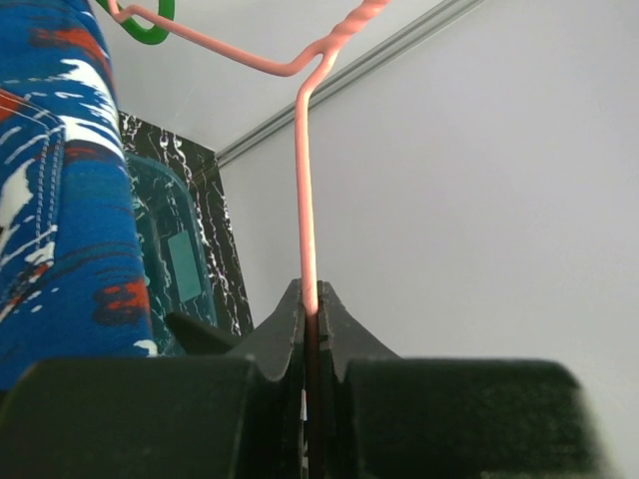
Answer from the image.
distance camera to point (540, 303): 24 inches
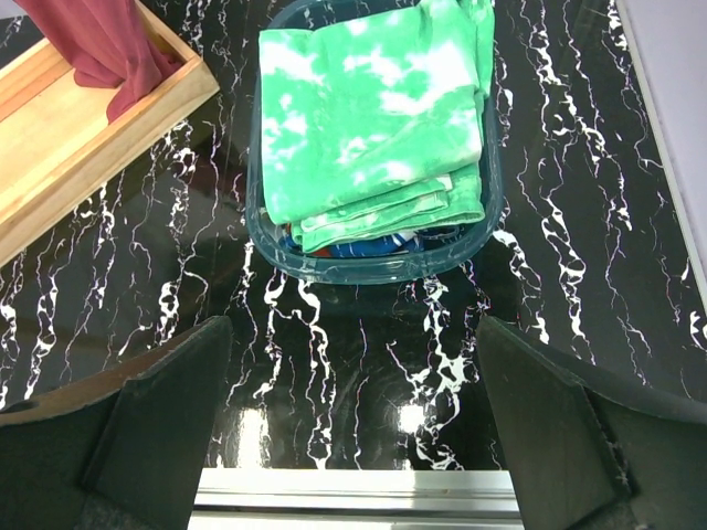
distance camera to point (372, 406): 17 inches
